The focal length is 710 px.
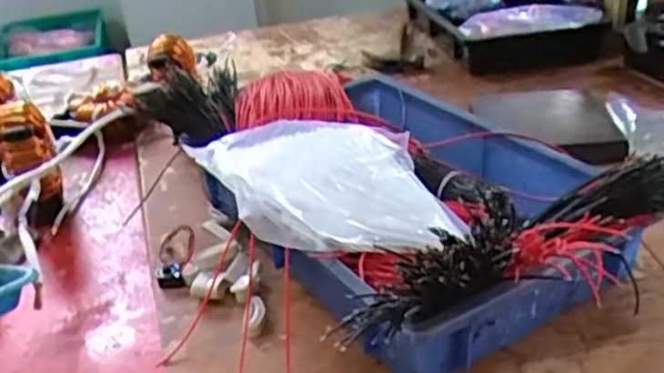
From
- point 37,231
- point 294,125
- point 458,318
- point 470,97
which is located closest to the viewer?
point 458,318

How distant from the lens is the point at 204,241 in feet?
2.444

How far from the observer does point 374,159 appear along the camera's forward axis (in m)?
0.689

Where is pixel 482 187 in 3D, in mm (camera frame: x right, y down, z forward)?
(157, 1, 734)

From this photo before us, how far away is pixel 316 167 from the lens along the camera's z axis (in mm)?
639

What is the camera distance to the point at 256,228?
24.07 inches

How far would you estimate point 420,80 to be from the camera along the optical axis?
1.140 metres

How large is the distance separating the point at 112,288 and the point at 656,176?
20.59 inches

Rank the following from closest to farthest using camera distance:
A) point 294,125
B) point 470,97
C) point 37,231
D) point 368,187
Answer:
point 368,187
point 294,125
point 37,231
point 470,97

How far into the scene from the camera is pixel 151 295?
693mm

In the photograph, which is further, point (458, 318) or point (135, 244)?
point (135, 244)

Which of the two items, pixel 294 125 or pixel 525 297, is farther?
pixel 294 125

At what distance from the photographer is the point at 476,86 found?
3.457 ft

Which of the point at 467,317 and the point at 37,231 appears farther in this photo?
the point at 37,231

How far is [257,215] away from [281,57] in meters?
0.714

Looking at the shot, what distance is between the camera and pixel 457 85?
1.085 metres

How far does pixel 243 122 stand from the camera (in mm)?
783

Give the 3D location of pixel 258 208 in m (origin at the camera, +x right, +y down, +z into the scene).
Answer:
(-0.062, 0.019, 0.596)

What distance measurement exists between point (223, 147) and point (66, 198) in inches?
12.10

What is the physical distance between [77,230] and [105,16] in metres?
2.136

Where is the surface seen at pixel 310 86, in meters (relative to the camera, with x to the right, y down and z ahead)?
(-0.025, -0.117, 0.827)

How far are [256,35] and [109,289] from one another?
785mm

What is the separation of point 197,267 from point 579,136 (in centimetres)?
47.4
